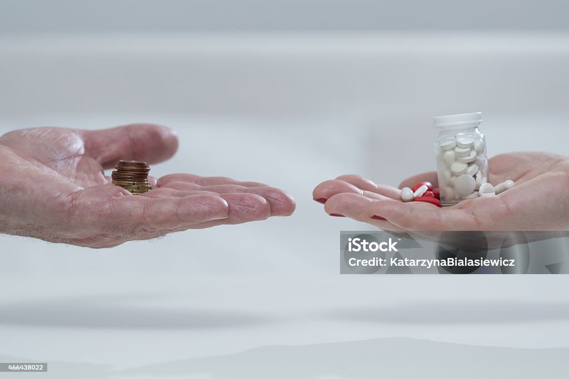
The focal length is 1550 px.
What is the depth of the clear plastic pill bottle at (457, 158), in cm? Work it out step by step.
Endpoints: (456, 114), (464, 199)
Real size ≈ 5.3 cm
Size in pixels = √((464 − 456)² + (199 − 114)²) = 85 px
Distance from the camera = focal length × real size ÷ size in pixels = 1550 × 5.3 ÷ 85 = 96.6 cm
